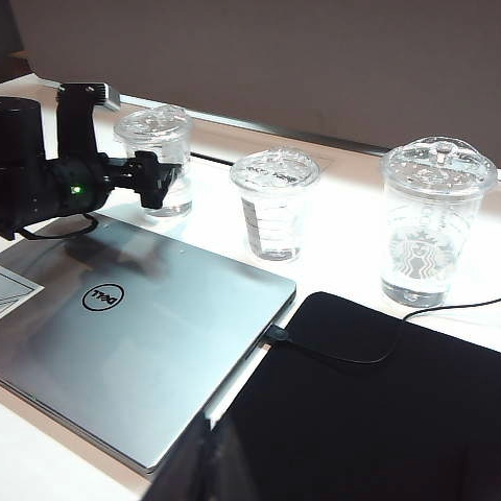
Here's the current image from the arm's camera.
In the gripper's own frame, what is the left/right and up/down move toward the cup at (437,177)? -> 15.1 cm right, then 7.5 cm down
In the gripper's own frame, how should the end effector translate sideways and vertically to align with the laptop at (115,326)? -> 13.1 cm left, then 21.0 cm down
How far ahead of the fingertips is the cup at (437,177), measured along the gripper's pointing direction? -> 31.0 cm
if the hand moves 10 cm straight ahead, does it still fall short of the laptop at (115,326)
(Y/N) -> Y
